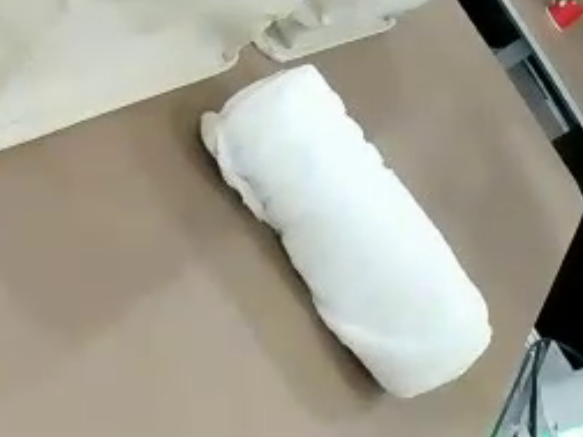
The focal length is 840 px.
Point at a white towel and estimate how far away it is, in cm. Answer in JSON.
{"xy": [392, 287], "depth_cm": 47.6}
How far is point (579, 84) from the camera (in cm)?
204.8
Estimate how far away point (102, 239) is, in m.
0.389
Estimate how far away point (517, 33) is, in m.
1.981
